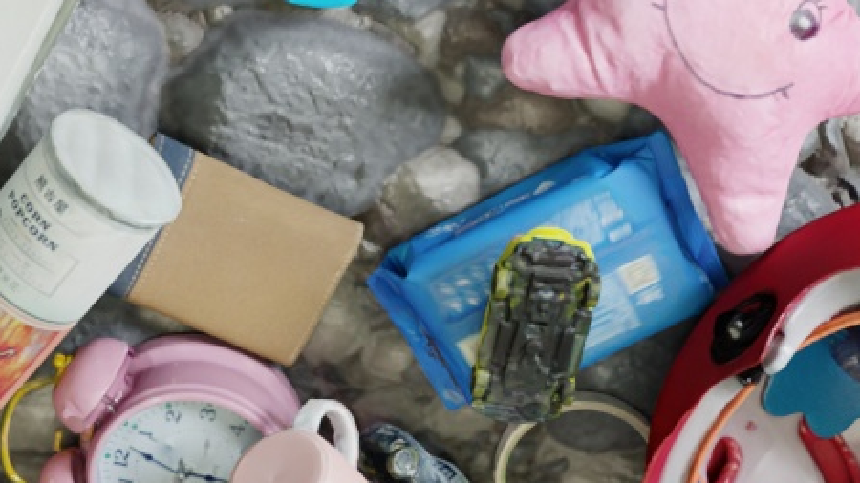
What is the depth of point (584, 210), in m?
0.818
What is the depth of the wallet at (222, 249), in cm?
86.0
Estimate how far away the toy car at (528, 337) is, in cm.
80.9
